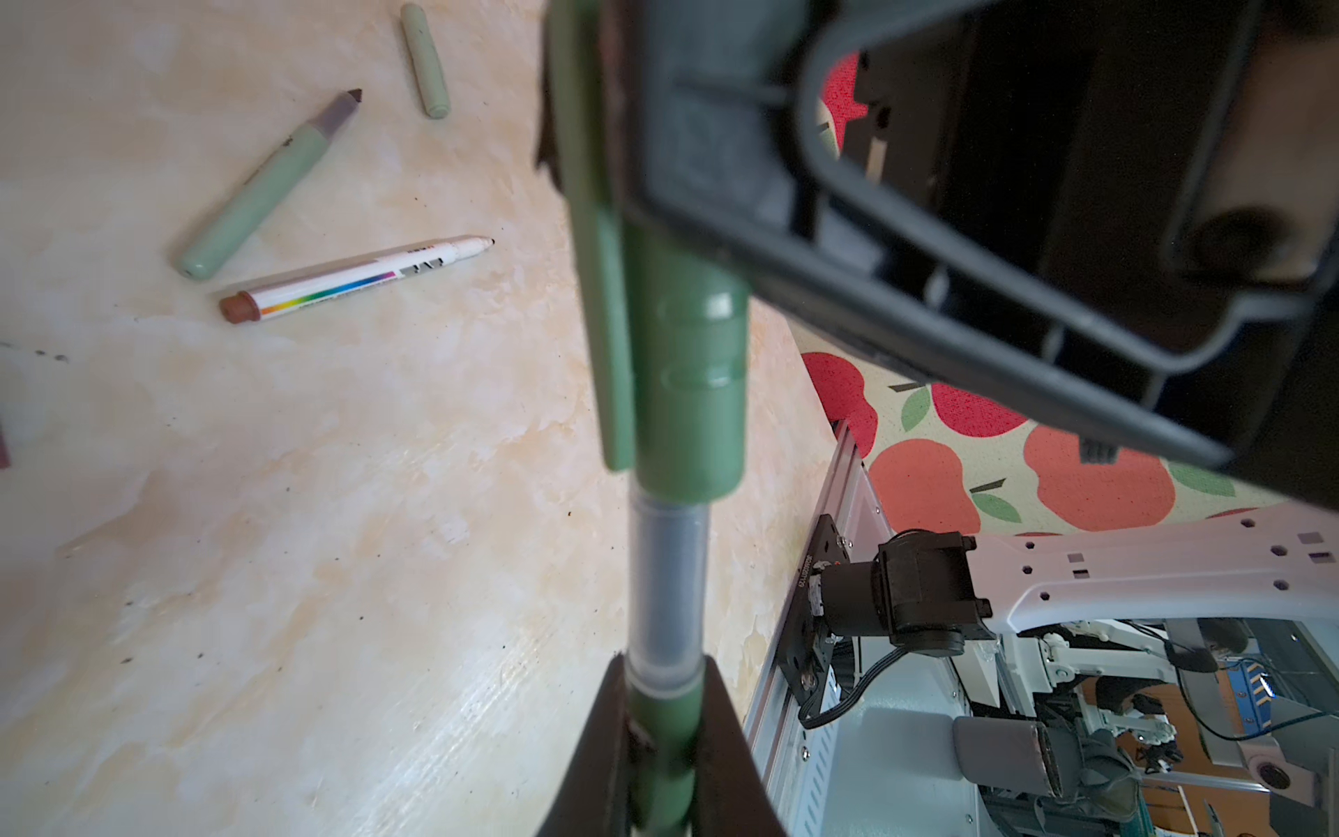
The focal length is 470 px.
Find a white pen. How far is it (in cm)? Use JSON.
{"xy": [281, 298], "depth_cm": 17.7}
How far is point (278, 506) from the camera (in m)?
0.168
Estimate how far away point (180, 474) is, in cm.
15.1
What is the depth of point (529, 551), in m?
0.241
